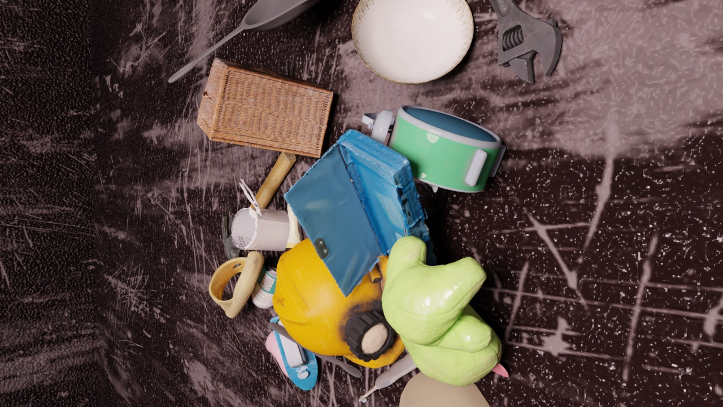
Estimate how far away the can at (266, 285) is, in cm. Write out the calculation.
Edges: (269, 257), (261, 308)
Real size parallel to the image plane ≈ 9.9 cm
Size in pixels = sqrt((269 - 261)^2 + (308 - 257)^2) = 52 px
Focal length ≈ 520 px
Depth = focal length * real size / size in pixels = 520 * 9.9 / 52 = 99.0 cm
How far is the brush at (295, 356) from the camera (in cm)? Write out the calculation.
Edges: (272, 330), (312, 388)
Real size parallel to the image plane ≈ 11.9 cm
Size in pixels = sqrt((312 - 272)^2 + (388 - 330)^2) = 70 px
Depth = focal length * real size / size in pixels = 520 * 11.9 / 70 = 88.4 cm
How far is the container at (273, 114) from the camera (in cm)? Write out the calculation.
Edges: (201, 96), (327, 126)
Real size parallel to the image plane ≈ 20.8 cm
Size in pixels = sqrt((327 - 201)^2 + (126 - 96)^2) = 130 px
Depth = focal length * real size / size in pixels = 520 * 20.8 / 130 = 83.2 cm
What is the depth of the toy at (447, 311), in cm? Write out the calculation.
Edges: (420, 239), (420, 371)
Real size parallel to the image plane ≈ 14.5 cm
Size in pixels = 371 - 239 = 132 px
Depth = focal length * real size / size in pixels = 520 * 14.5 / 132 = 57.1 cm
